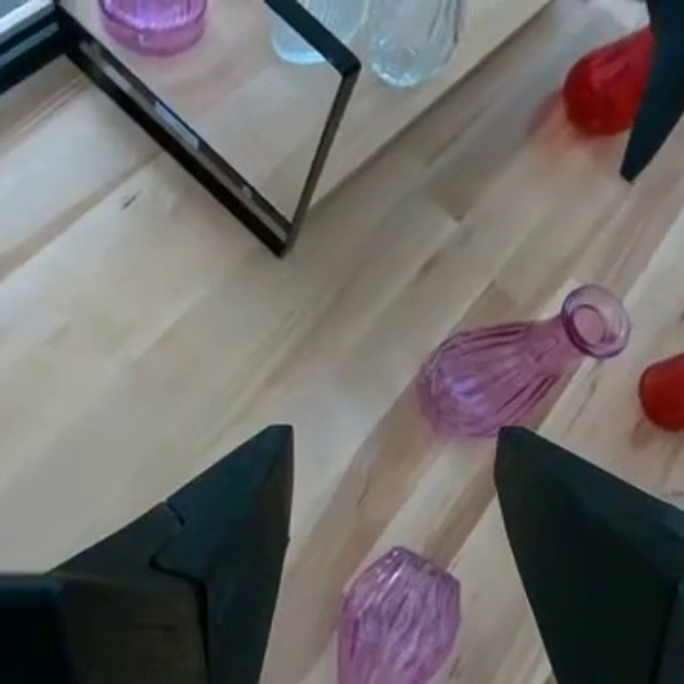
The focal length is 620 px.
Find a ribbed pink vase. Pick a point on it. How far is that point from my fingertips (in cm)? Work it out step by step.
Where the fingertips would meet: at (404, 454), depth: about 11.0 cm
Ribbed pink vase: at (401, 616), depth: about 30.5 cm
Forward = object depth - fingertip depth = 30.5 - 11.0 = 19.5 cm
Right of the fingertips: about 1.7 cm
Down from the fingertips: about 11.5 cm
Distance = sqrt(forward^2 + right^2 + down^2) = sqrt(19.5^2 + 1.7^2 + 11.5^2) = 22.7 cm
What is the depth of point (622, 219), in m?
0.490
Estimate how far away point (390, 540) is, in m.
0.369
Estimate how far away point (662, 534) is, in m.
0.067
